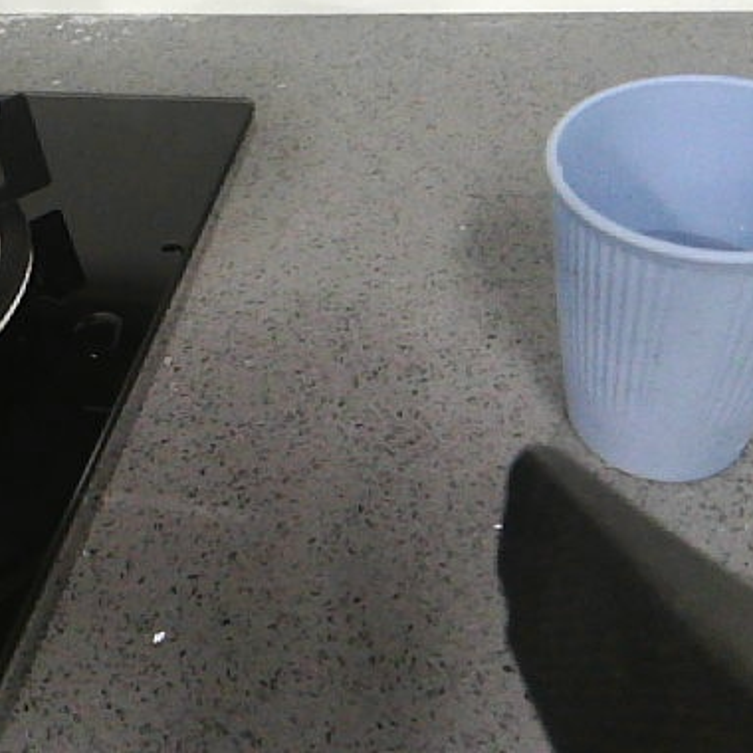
Answer right or left: which side of the gripper is the pale-blue cup near [702, 268] on in the image?
Right

Is 5 centimeters of forward travel too little to carry the fingertips to the point where they line up with the pale-blue cup near [702, 268]? Reply YES or NO.
YES

